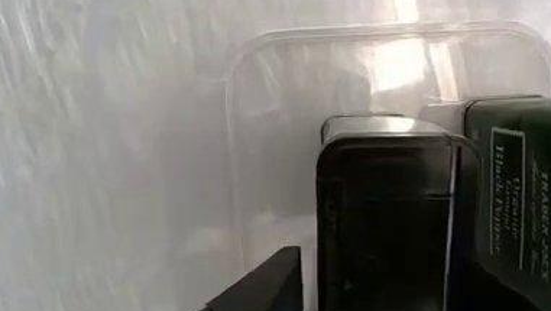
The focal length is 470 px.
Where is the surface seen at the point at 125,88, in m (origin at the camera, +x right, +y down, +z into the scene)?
(-0.053, -0.023, 0.177)

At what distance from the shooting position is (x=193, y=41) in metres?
0.173

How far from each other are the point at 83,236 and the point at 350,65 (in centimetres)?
11.8

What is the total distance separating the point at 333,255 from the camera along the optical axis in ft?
0.287

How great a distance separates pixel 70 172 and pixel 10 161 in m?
0.021

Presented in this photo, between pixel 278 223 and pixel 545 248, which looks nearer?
pixel 545 248

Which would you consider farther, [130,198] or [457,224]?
[130,198]

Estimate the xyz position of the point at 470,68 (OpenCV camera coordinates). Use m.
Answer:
(0.071, -0.032, 0.164)

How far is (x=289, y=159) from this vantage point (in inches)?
6.86

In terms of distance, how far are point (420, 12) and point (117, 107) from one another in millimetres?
113

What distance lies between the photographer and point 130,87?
176mm

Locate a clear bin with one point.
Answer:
(162, 70)

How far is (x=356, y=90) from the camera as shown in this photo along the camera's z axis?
16.9 cm

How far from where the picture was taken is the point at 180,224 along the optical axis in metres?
0.181

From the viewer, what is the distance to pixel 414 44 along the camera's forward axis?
0.542ft

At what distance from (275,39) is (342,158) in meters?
0.095

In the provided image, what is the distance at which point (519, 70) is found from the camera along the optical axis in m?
0.163

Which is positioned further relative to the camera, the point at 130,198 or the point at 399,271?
the point at 130,198
